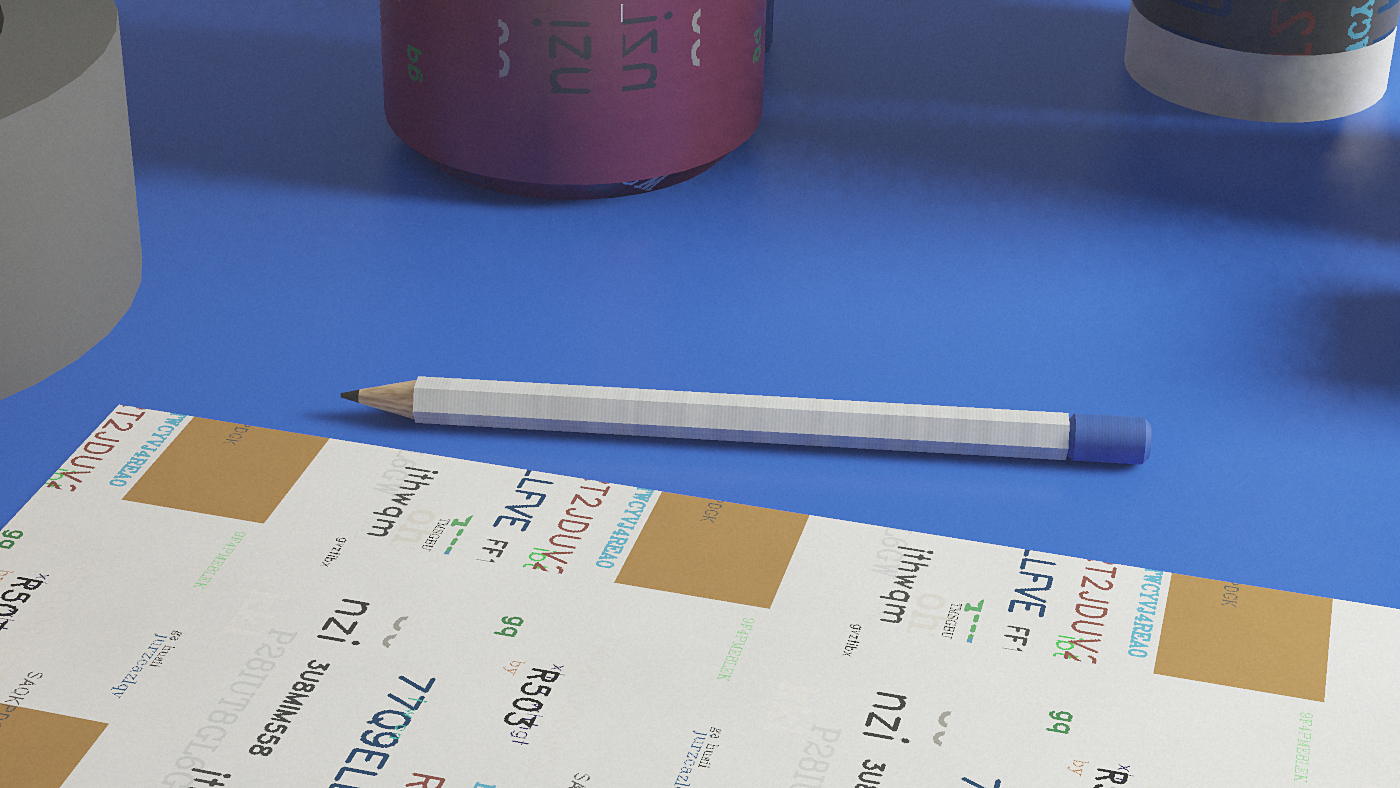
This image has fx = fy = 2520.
I'd like the distance from the camera to the pencil at pixel column 765, row 419. I need it in metres. Just the number. -> 0.404
distance from the surface at column 1066, row 639 to the pencil at pixel column 765, row 419, in metres? Just the number. -> 0.067
Distance of the surface at column 1263, row 617 from the lens, in metres? Just the number. -> 0.368
